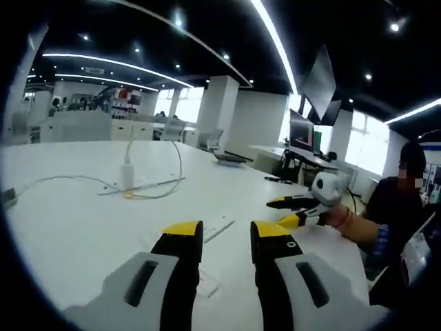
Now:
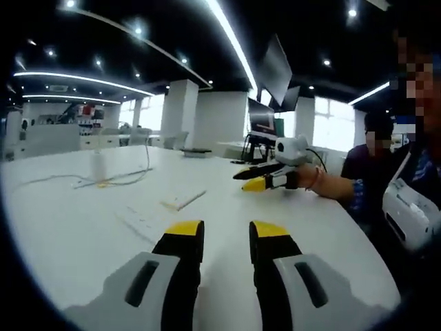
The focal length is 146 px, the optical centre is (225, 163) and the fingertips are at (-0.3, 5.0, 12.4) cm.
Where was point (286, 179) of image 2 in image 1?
[319, 219]
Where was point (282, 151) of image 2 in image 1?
[321, 188]
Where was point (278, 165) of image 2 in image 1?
[313, 201]
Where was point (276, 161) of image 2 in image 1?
[312, 195]
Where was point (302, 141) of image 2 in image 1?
[341, 180]
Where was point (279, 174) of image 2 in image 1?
[313, 214]
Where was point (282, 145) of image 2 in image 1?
[322, 181]
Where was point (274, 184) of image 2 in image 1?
[306, 223]
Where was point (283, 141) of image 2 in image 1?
[323, 178]
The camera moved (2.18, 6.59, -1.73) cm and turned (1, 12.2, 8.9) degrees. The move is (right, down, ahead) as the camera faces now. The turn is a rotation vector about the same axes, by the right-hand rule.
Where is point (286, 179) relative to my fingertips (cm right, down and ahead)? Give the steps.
In image 1: (319, 219)
Lens distortion: too large to triangulate
Estimated depth ≈ 27.2 cm
Right of the camera ≈ 12.3 cm
Down from the camera ≈ 3.2 cm
Offset = (right, down, depth) − fingertips = (12.3, 3.2, 27.2) − (-0.3, 5.0, 12.4) = (12.6, -1.8, 14.8) cm
Between the fingers? no
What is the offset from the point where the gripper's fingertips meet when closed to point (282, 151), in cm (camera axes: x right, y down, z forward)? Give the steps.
In image 1: (321, 188)
Lens distortion: too large to triangulate
Estimated depth ≈ 29.1 cm
Right of the camera ≈ 12.2 cm
Down from the camera ≈ -2.6 cm
Offset = (right, down, depth) − fingertips = (12.2, -2.6, 29.1) − (-0.3, 5.0, 12.4) = (12.5, -7.6, 16.7) cm
Between the fingers? no
